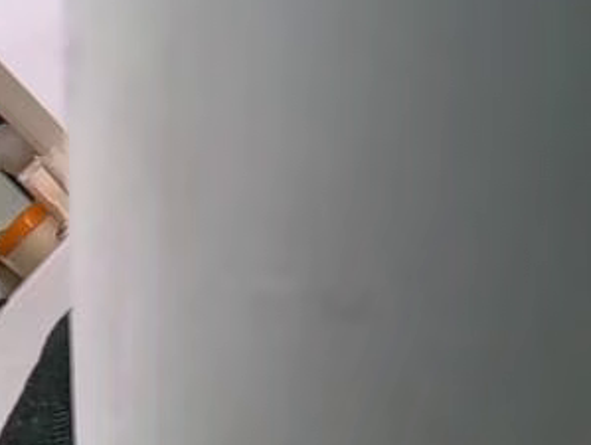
Input: Let me know the depth of the point at (435, 362). Measure in mm. No need to be exact. Number only.
Output: 52
Input: Let me know the depth of the point at (299, 356). Measure in mm. No need to be exact. Number only.
Output: 52
Input: Let me know the depth of the point at (370, 341). Measure in mm. No need to be exact. Number only.
Output: 51
